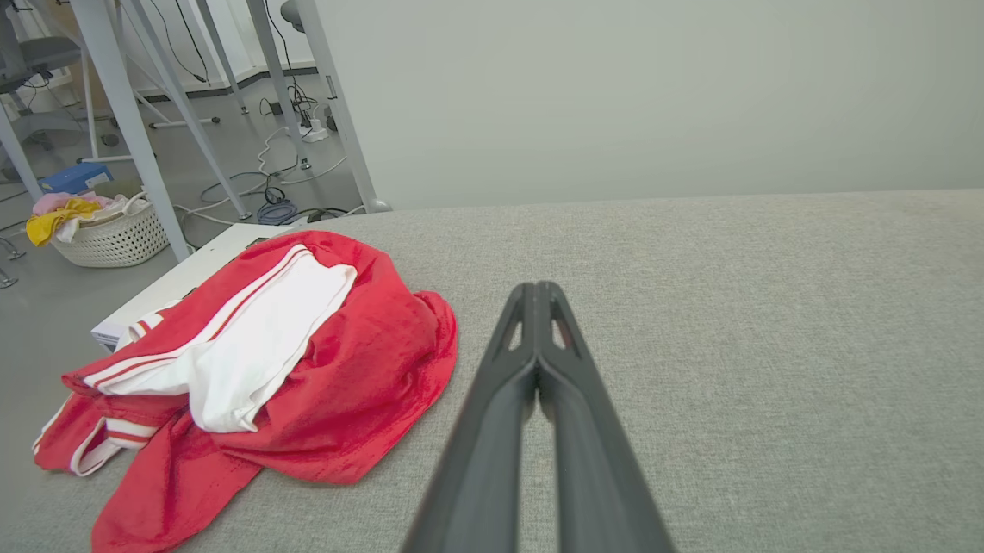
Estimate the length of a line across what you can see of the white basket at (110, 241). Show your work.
Physical size ~ 13.0 cm
Edges: (99, 221), (124, 266)
Size in the image = sqrt((124 - 99)**2 + (266 - 221)**2) = 51 px
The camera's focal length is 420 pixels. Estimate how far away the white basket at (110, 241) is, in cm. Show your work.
Depth = focal length * physical size / size in the image = 420 * 13.0 / 51 = 107.1 cm
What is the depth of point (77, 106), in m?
2.037
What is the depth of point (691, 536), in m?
0.193
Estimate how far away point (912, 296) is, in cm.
29.0
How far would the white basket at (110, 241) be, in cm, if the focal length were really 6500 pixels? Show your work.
Depth = focal length * physical size / size in the image = 6500 * 13.0 / 51 = 1656.9 cm
